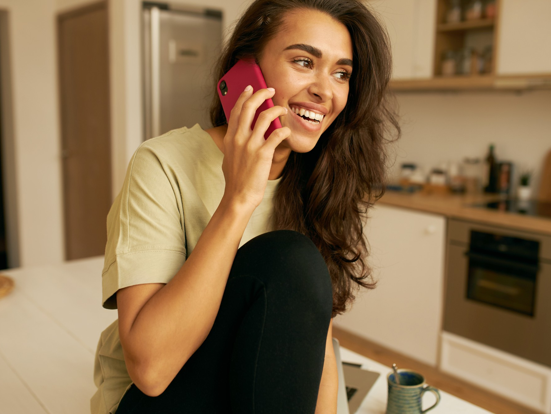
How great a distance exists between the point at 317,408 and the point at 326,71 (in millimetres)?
689

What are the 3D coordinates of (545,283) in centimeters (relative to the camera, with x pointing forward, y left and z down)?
(214, -114, 32)

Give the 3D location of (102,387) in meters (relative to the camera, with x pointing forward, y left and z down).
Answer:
(1.01, 0.35, 0.36)

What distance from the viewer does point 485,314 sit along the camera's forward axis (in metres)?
2.38

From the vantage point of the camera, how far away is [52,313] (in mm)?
1650

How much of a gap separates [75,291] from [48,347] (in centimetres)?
42

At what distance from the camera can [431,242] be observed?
2.56 meters

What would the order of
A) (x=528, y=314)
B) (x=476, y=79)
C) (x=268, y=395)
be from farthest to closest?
(x=476, y=79) → (x=528, y=314) → (x=268, y=395)

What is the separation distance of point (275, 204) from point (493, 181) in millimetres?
2090

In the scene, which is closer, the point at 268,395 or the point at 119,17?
the point at 268,395

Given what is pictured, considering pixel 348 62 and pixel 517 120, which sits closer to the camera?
pixel 348 62

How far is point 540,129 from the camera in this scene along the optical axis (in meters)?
2.70

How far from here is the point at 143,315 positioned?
80 cm

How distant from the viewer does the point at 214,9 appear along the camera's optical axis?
337cm

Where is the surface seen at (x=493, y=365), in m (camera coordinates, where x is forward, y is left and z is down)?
(2.37, -1.02, 0.74)

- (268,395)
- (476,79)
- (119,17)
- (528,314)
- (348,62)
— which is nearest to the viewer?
(268,395)

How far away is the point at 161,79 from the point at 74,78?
0.97m

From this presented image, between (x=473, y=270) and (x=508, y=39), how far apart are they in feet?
3.76

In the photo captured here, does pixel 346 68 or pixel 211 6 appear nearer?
pixel 346 68

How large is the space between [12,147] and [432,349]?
334cm

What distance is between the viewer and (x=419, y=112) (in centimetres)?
325

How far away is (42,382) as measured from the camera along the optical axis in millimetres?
1250

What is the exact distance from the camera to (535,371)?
221 centimetres
